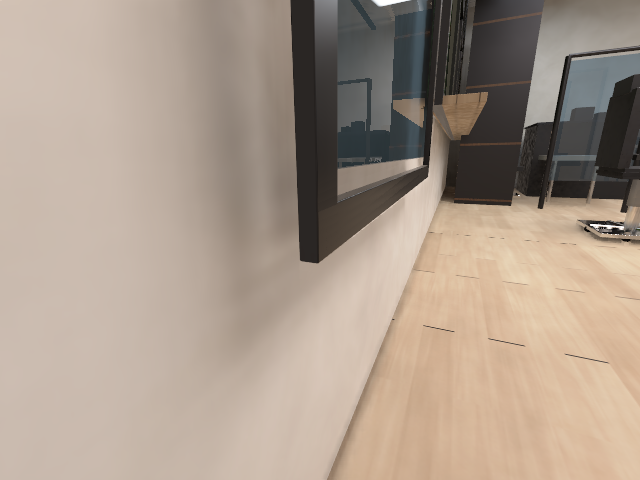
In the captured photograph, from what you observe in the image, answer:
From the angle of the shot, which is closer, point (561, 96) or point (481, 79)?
point (561, 96)

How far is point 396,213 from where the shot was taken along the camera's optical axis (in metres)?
1.147

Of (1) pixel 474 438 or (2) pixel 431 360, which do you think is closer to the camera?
(1) pixel 474 438

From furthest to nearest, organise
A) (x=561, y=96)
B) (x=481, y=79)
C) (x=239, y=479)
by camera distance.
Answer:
(x=481, y=79)
(x=561, y=96)
(x=239, y=479)

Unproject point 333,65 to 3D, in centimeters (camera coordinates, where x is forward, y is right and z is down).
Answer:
(25.8, 1.2, -15.1)

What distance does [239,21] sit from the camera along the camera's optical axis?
27.5 centimetres

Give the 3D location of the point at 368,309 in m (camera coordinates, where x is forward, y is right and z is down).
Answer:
(0.872, 0.142, 0.203)

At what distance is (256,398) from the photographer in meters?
0.365

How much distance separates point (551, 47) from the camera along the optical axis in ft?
16.902

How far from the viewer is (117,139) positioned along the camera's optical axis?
0.187 meters

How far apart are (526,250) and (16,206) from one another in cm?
262.3

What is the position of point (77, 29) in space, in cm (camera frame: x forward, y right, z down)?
(16.3, -13.2, -11.5)

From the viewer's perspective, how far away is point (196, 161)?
0.246 metres

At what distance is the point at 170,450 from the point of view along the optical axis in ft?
0.821

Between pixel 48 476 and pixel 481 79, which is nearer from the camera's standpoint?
pixel 48 476

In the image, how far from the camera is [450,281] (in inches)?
65.94

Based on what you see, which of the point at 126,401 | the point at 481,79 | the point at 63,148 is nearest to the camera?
the point at 63,148

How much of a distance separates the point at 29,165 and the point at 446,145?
5382 mm

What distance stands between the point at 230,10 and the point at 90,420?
0.333 metres

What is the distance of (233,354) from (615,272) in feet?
7.670

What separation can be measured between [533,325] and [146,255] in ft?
4.858

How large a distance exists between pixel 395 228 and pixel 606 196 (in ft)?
16.786

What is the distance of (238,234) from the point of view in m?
0.303
